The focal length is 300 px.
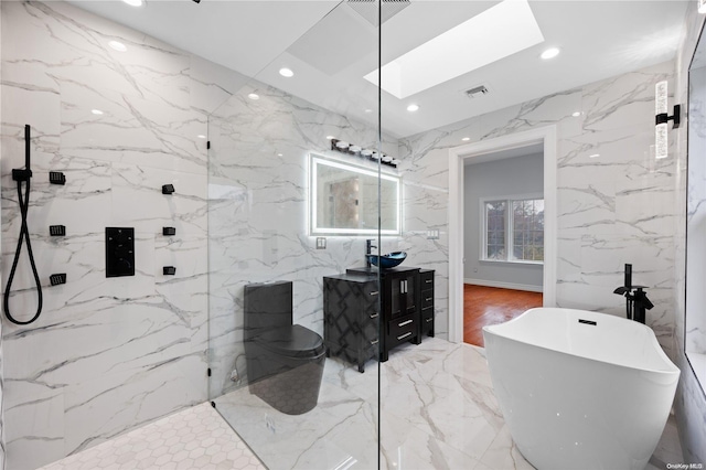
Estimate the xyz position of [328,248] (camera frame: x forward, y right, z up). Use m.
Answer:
(1.45, -0.12, -0.07)

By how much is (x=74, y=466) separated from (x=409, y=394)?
2090mm

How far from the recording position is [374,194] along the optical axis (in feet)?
4.39

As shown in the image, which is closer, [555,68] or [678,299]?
[678,299]

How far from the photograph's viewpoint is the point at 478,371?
2701 mm

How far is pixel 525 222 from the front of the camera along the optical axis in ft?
20.6

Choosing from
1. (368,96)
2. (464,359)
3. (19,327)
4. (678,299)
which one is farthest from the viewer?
(464,359)

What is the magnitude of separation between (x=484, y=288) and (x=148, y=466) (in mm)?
6282

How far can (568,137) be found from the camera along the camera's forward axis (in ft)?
8.75

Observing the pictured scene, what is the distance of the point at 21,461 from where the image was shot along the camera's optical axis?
156 cm

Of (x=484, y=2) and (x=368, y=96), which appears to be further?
(x=484, y=2)

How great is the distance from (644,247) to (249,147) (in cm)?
304

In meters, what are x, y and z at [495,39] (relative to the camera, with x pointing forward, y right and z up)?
(2.24, 1.08, 1.48)

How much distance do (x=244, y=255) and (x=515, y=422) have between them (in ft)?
6.07

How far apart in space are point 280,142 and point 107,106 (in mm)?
1129

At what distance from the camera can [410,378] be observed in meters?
2.58

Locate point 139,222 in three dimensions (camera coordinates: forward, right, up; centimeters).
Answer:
(191, -138, 8)

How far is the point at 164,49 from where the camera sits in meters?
2.03

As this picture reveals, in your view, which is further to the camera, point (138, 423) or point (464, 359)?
point (464, 359)

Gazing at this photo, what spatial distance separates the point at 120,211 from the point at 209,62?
1267 mm

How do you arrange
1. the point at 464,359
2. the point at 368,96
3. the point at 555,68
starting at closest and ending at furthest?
the point at 368,96 < the point at 555,68 < the point at 464,359

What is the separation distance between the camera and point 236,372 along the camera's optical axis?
1.99 meters

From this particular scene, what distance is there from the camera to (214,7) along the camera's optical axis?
1.74 meters
